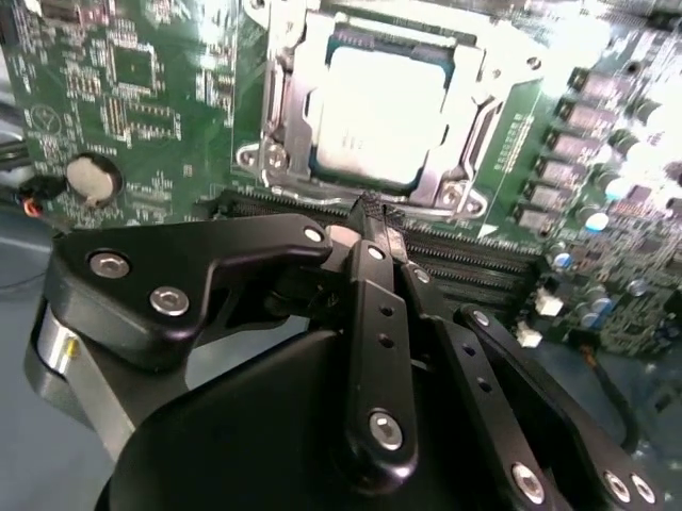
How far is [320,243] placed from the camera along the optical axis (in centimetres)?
11.1

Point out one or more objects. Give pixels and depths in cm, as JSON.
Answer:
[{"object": "thin metal lever", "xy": [476, 135], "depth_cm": 15.1}, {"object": "cpu cover", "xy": [291, 102], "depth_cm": 15.0}, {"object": "coin battery", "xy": [91, 179], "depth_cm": 17.7}]

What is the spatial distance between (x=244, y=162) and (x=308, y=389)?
0.393 ft

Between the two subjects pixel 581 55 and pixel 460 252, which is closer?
pixel 581 55

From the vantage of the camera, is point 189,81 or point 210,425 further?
point 189,81

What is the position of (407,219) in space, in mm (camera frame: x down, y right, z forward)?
(-14, 29, 178)

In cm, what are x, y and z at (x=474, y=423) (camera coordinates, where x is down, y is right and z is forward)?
(2.9, 2.3, 7.2)

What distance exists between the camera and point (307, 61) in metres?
0.142

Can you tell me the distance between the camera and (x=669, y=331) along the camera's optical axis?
0.193 meters

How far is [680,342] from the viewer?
19.1 cm

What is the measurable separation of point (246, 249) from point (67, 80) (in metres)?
0.126

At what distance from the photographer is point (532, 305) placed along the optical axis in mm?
180

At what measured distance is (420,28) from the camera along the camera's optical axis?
0.136 meters

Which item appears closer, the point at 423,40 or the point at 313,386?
the point at 313,386

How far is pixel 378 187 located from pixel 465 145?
3.5 centimetres

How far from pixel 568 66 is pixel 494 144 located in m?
0.033

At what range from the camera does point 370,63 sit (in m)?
0.139

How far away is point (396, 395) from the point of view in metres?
0.070
